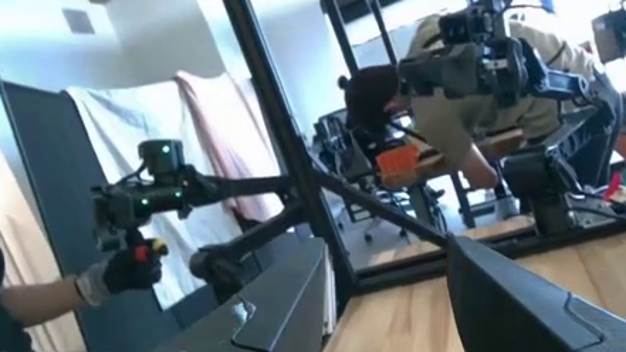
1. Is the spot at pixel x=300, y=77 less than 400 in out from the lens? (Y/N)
Y
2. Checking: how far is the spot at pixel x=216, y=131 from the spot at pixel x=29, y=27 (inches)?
Close to 63 in.
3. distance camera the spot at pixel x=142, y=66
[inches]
168 in from the camera.
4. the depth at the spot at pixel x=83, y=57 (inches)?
Roughly 156 in from the viewpoint.
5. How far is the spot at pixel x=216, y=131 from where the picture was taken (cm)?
355 cm.
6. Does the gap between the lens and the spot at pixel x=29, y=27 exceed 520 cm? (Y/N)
N
